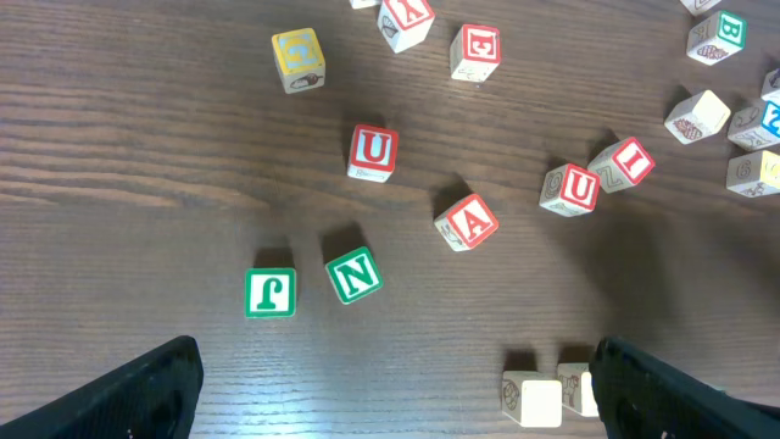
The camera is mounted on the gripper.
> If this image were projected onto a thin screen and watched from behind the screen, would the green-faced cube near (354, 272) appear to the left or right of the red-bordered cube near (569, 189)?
Right
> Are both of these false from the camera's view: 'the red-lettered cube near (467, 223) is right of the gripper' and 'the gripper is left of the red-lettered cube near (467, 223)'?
No
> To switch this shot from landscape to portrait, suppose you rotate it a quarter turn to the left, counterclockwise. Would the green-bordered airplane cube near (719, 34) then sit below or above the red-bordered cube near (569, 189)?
Above
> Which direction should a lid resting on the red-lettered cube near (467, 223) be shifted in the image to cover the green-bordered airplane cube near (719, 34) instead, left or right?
Right
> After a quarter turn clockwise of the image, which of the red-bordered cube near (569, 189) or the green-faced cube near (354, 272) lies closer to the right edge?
The red-bordered cube
